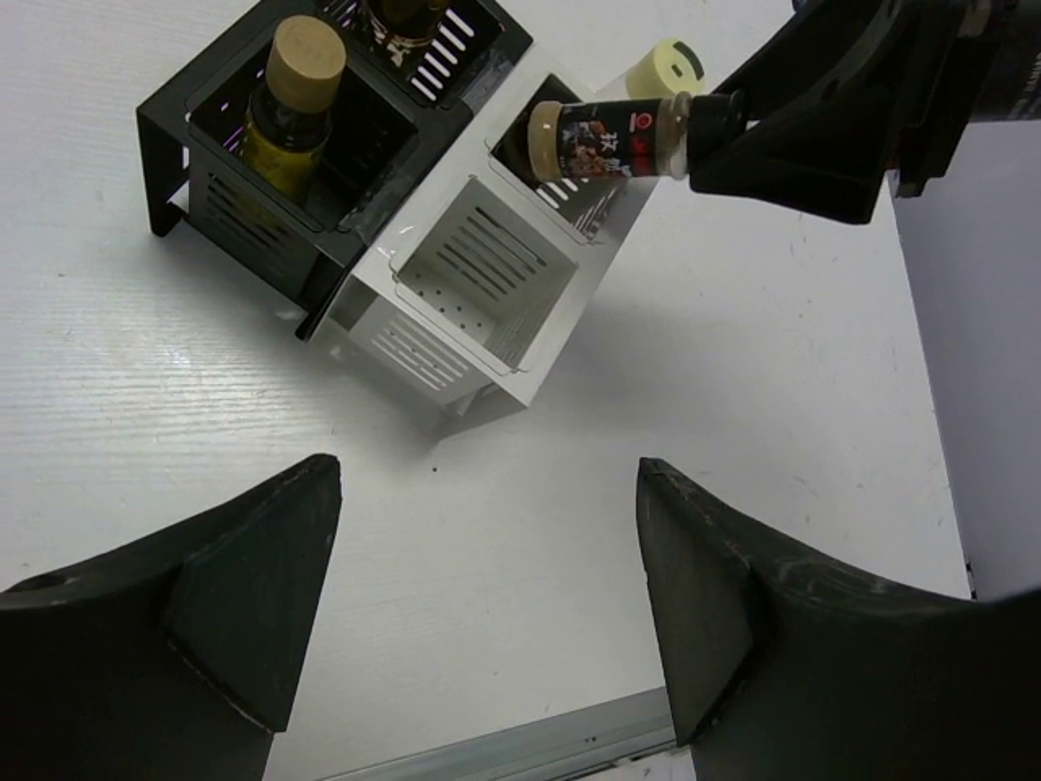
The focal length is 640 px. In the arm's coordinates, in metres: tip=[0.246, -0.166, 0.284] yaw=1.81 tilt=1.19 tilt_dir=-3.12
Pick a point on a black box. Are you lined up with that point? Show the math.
Black box: pixel (179, 139)
Spot straight below the gripper: (285, 523)
Error right in the image ≈ -0.078 m
Error up in the image ≈ 0.151 m
Image right, in the arm's axes = (cos(yaw), sin(yaw)) = (cos(1.81), sin(1.81)) = (-0.237, 0.972)
Image up, in the arm's axes = (-sin(yaw), cos(yaw)) = (-0.972, -0.237)
Move = error right * image right + error up * image up = -0.078 * (-0.237, 0.972) + 0.151 * (-0.972, -0.237) = (-0.128, -0.112) m
Target = tip + move = (0.246, -0.166) + (-0.128, -0.112) = (0.118, -0.278) m
Distance to move = sqrt((-0.128)^2 + (-0.112)^2) = 0.170 m
Lined up (within 0.02 m)? 0.170 >= 0.02, so no
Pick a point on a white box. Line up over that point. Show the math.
White box: pixel (466, 295)
Spot straight below the gripper: (285, 523)
Error right in the image ≈ 0.099 m
Error up in the image ≈ 0.152 m
Image right, in the arm's axes = (cos(yaw), sin(yaw)) = (cos(1.81), sin(1.81)) = (-0.237, 0.972)
Image up, in the arm's axes = (-sin(yaw), cos(yaw)) = (-0.972, -0.237)
Move = error right * image right + error up * image up = 0.099 * (-0.237, 0.972) + 0.152 * (-0.972, -0.237) = (-0.171, 0.060) m
Target = tip + move = (0.246, -0.166) + (-0.171, 0.060) = (0.075, -0.106) m
Distance to move = sqrt((-0.171)^2 + 0.060^2) = 0.181 m
Lined up already (within 0.02 m)? 0.181 >= 0.02, so no
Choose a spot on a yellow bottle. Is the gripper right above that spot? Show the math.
Yellow bottle: pixel (296, 98)
Spot straight below the gripper: (285, 523)
Error right in the image ≈ -0.037 m
Error up in the image ≈ 0.163 m
Image right, in the arm's axes = (cos(yaw), sin(yaw)) = (cos(1.81), sin(1.81)) = (-0.237, 0.972)
Image up, in the arm's axes = (-sin(yaw), cos(yaw)) = (-0.972, -0.237)
Move = error right * image right + error up * image up = -0.037 * (-0.237, 0.972) + 0.163 * (-0.972, -0.237) = (-0.150, -0.075) m
Target = tip + move = (0.246, -0.166) + (-0.150, -0.075) = (0.096, -0.241) m
Distance to move = sqrt((-0.150)^2 + (-0.075)^2) = 0.168 m
Lined up (within 0.02 m)? 0.168 >= 0.02, so no
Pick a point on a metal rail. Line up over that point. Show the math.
Metal rail: pixel (521, 741)
Spot straight below the gripper: (285, 523)
Error right in the image ≈ 0.160 m
Error up in the image ≈ -0.137 m
Image right, in the arm's axes = (cos(yaw), sin(yaw)) = (cos(1.81), sin(1.81)) = (-0.237, 0.972)
Image up, in the arm's axes = (-sin(yaw), cos(yaw)) = (-0.972, -0.237)
Move = error right * image right + error up * image up = 0.160 * (-0.237, 0.972) + (-0.137) * (-0.972, -0.237) = (0.095, 0.188) m
Target = tip + move = (0.246, -0.166) + (0.095, 0.188) = (0.341, 0.022) m
Distance to move = sqrt(0.095^2 + 0.188^2) = 0.211 m
Lined up already (within 0.02 m)? 0.211 >= 0.02, so no
